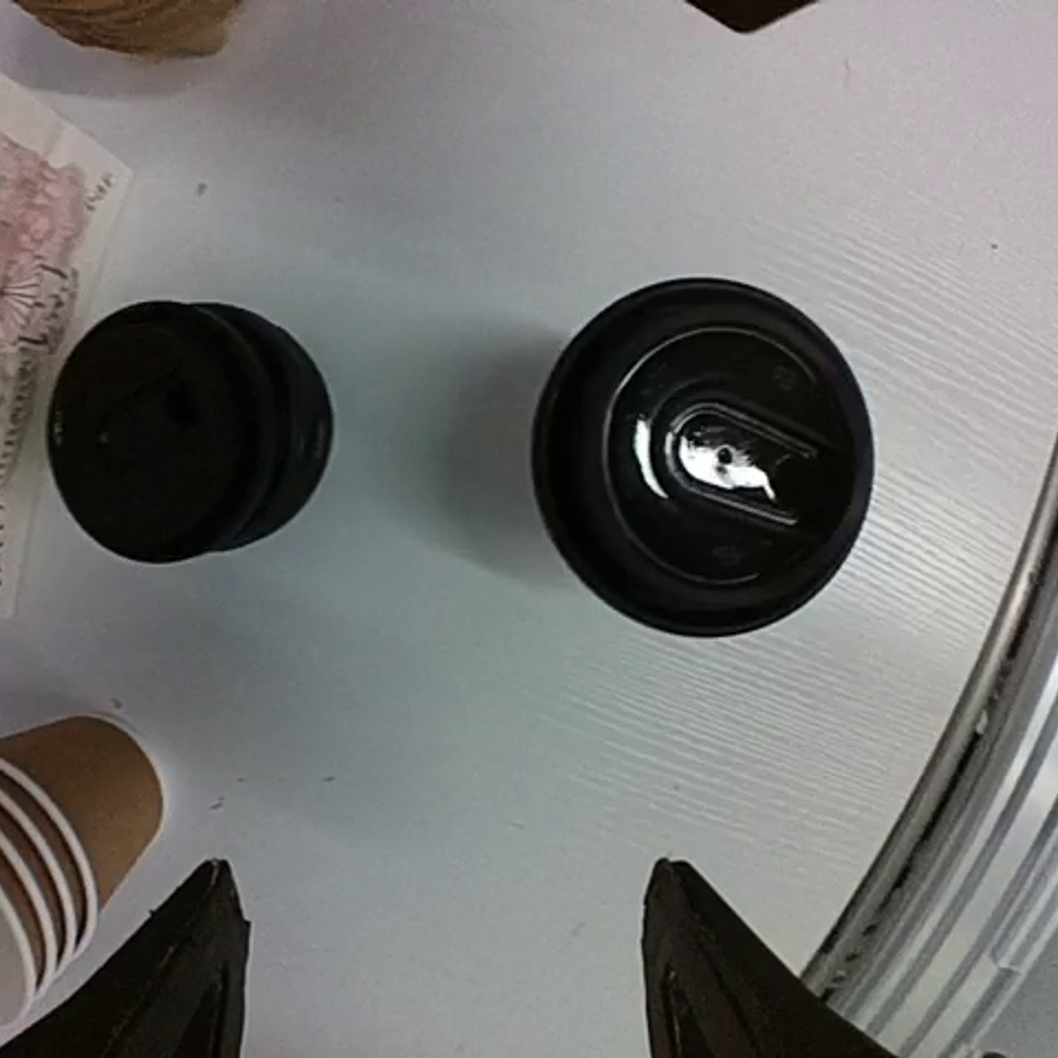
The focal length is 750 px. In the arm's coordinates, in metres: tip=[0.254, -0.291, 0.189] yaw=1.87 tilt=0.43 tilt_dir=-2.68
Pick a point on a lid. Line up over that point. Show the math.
Lid: at (704, 441)
Going straight down, the gripper lands at: (488, 648)
Error right in the picture ~ 0.053 m
Error up in the picture ~ 0.069 m
Picture right, in the arm's axes = (cos(yaw), sin(yaw)) = (cos(1.87), sin(1.87)) = (-0.295, 0.956)
Picture up, in the arm's axes = (-sin(yaw), cos(yaw)) = (-0.956, -0.295)
Move = error right * picture right + error up * picture up = 0.053 * (-0.295, 0.956) + 0.069 * (-0.956, -0.295) = (-0.082, 0.030) m
New position = tip + move = (0.254, -0.291) + (-0.082, 0.030) = (0.172, -0.261) m
Length of the move = sqrt((-0.082)**2 + 0.030**2) = 0.087 m
Lined up to begin with (within 0.02 m)? 0.087 >= 0.02, so no
